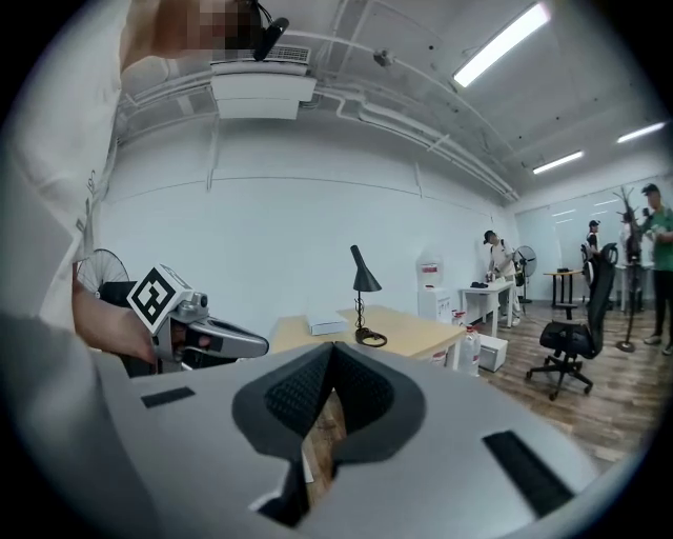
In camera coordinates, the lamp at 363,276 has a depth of seventy-seven centimetres.
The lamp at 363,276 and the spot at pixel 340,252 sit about eighty-six centimetres from each other.
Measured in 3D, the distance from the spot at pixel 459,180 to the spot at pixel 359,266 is three hundred twenty-five centimetres.
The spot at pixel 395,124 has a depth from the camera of one hundred forty-four centimetres.
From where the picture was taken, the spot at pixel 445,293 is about one hundred sixty-four centimetres away.
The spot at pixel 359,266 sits eighty-two centimetres from the camera.
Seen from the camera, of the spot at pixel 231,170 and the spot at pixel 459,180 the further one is the spot at pixel 459,180.
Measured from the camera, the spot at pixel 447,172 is two hundred thirty-three centimetres away.
